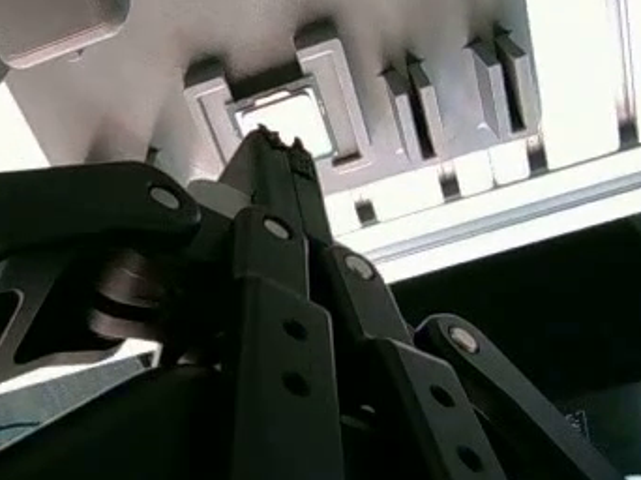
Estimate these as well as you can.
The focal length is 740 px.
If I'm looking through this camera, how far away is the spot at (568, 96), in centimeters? It's about 33.0 cm away.
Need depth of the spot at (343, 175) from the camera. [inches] 13.1 in from the camera.
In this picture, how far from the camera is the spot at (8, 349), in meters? I'd say 0.093 m.
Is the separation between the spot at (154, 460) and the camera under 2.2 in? No
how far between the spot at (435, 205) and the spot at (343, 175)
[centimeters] Somewhere around 5.1 cm.
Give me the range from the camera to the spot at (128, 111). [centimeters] Looks like 30.5 cm.
